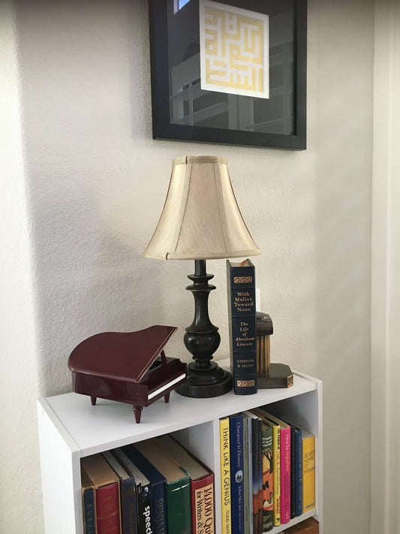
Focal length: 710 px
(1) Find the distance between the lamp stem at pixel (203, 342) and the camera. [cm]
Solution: 134.9 centimetres
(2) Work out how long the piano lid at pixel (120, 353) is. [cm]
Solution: 20.5 centimetres
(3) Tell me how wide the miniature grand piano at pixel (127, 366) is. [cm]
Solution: 15.8 centimetres
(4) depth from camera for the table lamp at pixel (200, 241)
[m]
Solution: 1.258 metres
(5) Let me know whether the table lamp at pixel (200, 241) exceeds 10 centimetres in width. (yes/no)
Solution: yes
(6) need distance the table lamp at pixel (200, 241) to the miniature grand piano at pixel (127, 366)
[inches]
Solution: 10.0 inches
